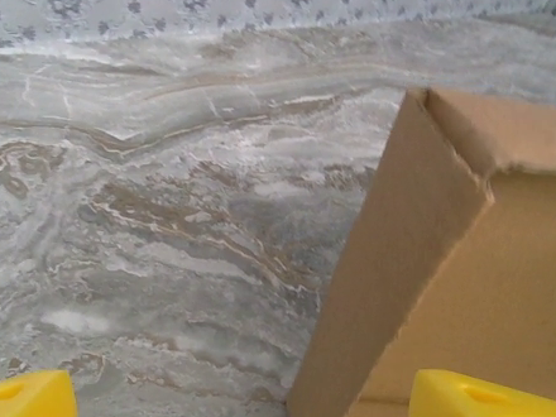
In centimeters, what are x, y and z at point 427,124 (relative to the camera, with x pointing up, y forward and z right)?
(2.3, 13.9, 4.0)

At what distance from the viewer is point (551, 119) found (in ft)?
0.453

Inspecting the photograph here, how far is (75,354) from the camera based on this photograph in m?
0.229

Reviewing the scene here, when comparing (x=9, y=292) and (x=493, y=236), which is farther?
(x=9, y=292)

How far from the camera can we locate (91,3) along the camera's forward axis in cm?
40.6

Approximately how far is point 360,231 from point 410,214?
34 millimetres

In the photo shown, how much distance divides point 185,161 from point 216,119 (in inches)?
2.13

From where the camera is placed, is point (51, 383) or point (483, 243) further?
point (483, 243)

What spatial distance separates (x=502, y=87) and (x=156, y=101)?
347 millimetres

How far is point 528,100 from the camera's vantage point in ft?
1.659

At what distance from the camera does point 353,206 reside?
0.345 meters

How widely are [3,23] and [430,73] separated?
0.388m

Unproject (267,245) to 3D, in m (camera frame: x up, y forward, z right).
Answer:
(-0.023, 0.304, -0.007)

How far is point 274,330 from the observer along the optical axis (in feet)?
0.873

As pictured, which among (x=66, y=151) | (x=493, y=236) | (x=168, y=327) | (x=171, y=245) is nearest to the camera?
(x=493, y=236)

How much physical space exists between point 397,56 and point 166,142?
0.277m

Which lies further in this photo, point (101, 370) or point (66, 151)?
point (66, 151)

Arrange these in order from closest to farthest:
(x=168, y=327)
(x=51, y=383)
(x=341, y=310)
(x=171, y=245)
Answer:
(x=51, y=383)
(x=341, y=310)
(x=168, y=327)
(x=171, y=245)

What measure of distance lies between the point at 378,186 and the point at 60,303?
0.173 m

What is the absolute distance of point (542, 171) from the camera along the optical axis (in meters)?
0.109

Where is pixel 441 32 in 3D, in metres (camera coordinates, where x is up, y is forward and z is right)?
(0.197, 0.570, 0.182)

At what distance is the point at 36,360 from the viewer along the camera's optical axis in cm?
22.2

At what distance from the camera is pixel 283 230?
31.5 centimetres
